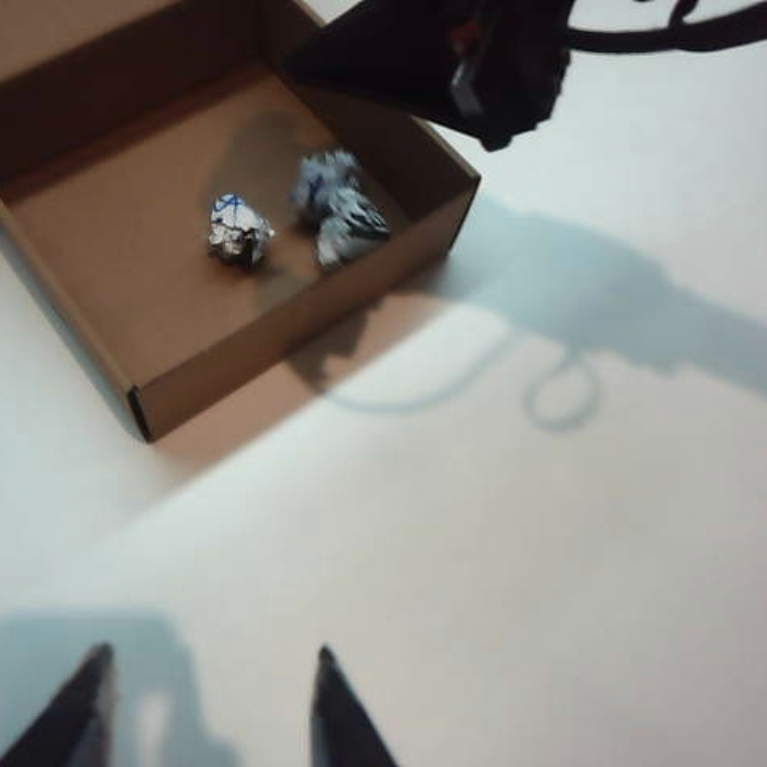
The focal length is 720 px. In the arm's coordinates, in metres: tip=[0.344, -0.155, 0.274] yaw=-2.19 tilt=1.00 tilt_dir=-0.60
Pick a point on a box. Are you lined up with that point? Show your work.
Box: pixel (99, 120)
Going straight down, the gripper lands at: (269, 749)
Gap right in the image ≈ -0.109 m
Gap up in the image ≈ 0.327 m
Image right, in the arm's axes = (cos(yaw), sin(yaw)) = (cos(-2.19), sin(-2.19)) = (-0.580, -0.814)
Image up, in the arm's axes = (-sin(yaw), cos(yaw)) = (0.814, -0.580)
Move = gap right * image right + gap up * image up = -0.109 * (-0.580, -0.814) + 0.327 * (0.814, -0.580) = (0.329, -0.101) m
Target = tip + move = (0.344, -0.155) + (0.329, -0.101) = (0.673, -0.256) m
Distance to move = sqrt(0.329^2 + (-0.101)^2) = 0.344 m
Lined up (within 0.02 m)? 0.344 >= 0.02, so no
